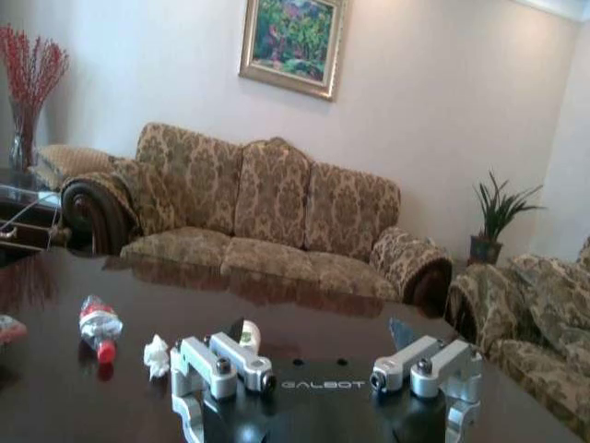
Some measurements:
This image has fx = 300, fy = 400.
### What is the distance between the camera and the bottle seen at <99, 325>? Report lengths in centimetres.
The distance from the camera to the bottle seen at <99, 325> is 72.5 centimetres.

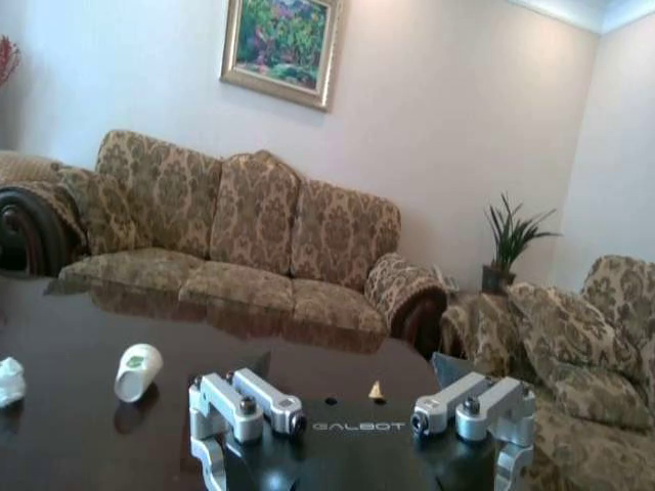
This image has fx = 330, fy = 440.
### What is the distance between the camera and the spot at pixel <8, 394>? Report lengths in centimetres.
The distance from the camera to the spot at pixel <8, 394> is 62.5 centimetres.

